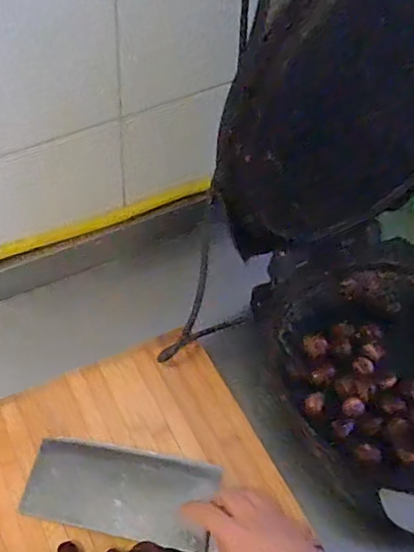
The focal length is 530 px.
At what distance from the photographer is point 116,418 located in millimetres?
586

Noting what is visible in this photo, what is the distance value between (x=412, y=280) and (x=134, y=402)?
1.224 feet

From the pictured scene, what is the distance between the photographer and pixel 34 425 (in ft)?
1.857

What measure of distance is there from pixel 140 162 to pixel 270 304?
0.775ft

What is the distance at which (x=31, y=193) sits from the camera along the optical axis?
0.687m

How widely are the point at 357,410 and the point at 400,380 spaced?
2.63 inches

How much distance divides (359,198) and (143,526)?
448 millimetres

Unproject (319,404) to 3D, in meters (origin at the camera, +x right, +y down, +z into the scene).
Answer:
(0.120, 0.142, 0.581)

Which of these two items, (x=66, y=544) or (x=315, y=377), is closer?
(x=66, y=544)

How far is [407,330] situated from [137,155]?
38.0 cm

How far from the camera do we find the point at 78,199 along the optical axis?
0.720 metres

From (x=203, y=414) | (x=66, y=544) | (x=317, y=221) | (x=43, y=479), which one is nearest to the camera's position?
(x=66, y=544)

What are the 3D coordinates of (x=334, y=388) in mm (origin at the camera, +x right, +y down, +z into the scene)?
(137, 128, 595)

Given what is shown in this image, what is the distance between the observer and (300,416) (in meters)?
0.580

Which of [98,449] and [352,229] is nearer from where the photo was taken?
[98,449]

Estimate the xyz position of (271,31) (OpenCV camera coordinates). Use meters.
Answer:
(0.046, -0.187, 0.509)

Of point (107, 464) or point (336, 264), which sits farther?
point (336, 264)

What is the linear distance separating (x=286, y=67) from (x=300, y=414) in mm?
326

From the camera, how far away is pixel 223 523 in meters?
0.434

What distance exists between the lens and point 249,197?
0.594m

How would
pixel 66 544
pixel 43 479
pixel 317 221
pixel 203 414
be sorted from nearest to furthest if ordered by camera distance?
pixel 66 544
pixel 43 479
pixel 203 414
pixel 317 221

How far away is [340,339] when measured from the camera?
0.642 meters

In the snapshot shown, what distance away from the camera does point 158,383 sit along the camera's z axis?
2.056 ft
